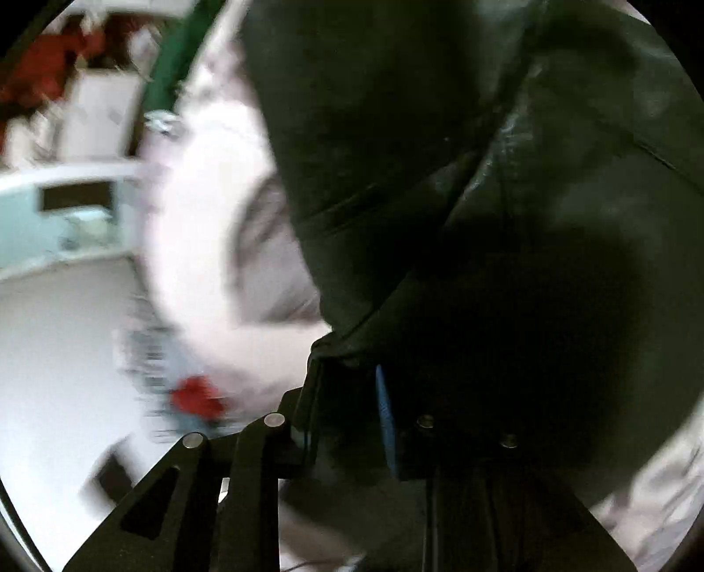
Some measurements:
Question: Let me know the depth of the spot at 288,375. (in meters) A rough figure will do.
Answer: 0.31 metres

